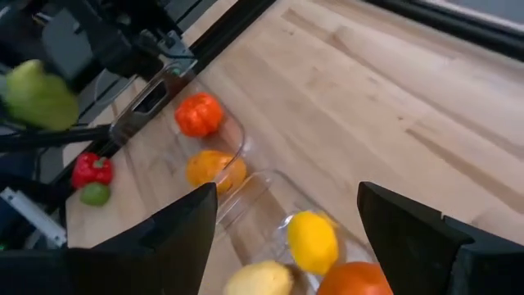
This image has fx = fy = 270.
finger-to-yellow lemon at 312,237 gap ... 0.185 m
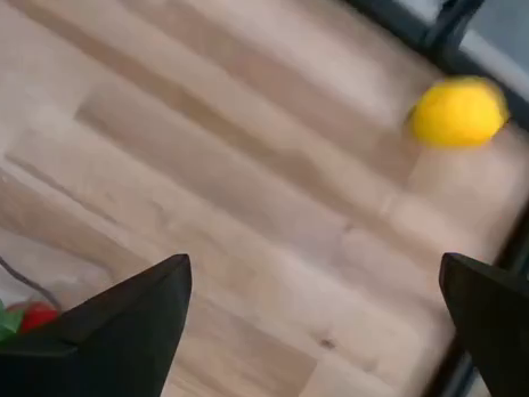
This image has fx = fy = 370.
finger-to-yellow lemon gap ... 0.198 m
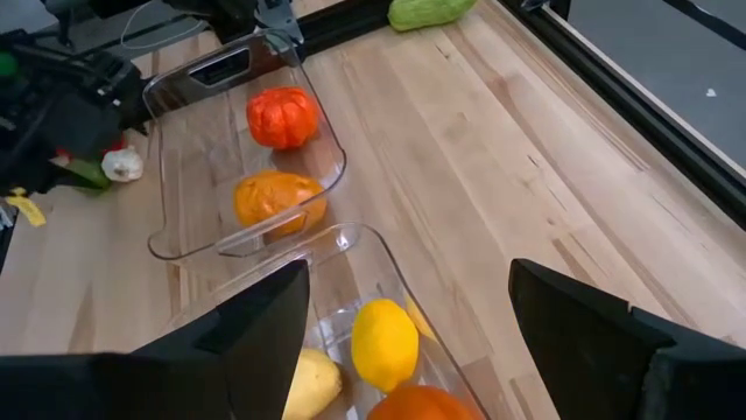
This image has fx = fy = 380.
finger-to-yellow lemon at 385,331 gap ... 0.184 m
